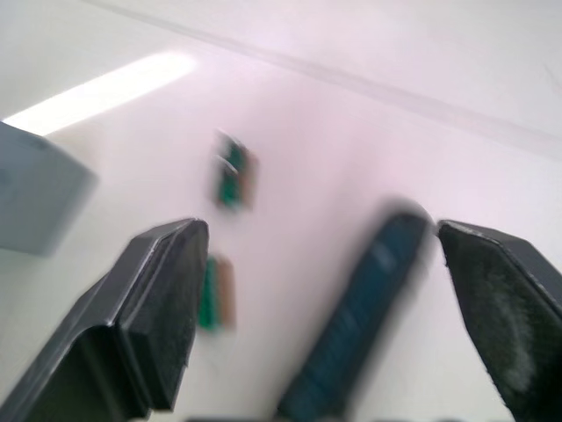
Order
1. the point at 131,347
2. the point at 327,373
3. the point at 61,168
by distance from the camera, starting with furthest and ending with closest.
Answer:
1. the point at 61,168
2. the point at 327,373
3. the point at 131,347

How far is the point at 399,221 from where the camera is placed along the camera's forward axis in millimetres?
196

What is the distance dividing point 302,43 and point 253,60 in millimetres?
42

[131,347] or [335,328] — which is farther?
[335,328]

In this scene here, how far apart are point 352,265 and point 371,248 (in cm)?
3.0

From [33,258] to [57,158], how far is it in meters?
0.078

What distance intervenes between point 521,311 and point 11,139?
270 mm

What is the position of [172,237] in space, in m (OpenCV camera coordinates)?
(-0.025, 0.006, 0.077)

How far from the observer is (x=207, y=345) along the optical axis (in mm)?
215

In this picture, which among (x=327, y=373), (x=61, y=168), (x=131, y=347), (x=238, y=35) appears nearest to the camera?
(x=131, y=347)

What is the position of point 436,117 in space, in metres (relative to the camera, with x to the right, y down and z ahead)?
(0.112, -0.067, 0.251)

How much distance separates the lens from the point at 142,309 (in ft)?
0.199

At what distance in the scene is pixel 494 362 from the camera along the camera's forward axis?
7.4cm

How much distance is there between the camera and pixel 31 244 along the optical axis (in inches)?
9.39

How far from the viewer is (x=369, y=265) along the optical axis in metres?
0.191

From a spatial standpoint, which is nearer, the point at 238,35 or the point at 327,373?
the point at 327,373

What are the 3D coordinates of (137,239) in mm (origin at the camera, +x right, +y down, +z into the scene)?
(-32, 7, 75)

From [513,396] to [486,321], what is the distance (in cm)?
1.5

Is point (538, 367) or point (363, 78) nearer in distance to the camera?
point (538, 367)

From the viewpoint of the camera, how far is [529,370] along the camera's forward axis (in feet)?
0.210

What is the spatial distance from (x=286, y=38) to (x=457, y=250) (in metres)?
0.249

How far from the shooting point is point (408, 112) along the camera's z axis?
254 mm

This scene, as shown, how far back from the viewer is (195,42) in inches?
11.34
